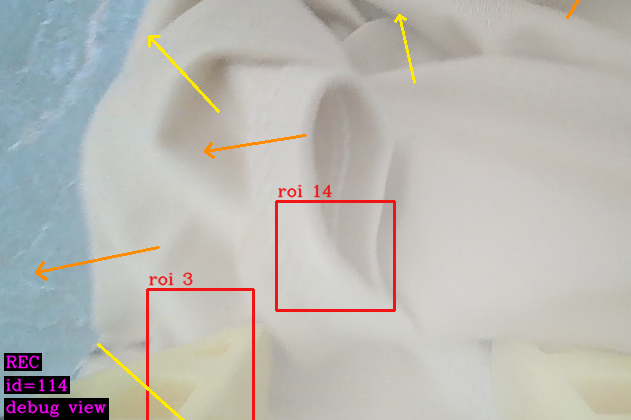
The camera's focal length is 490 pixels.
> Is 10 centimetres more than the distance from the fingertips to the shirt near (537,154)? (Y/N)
Y
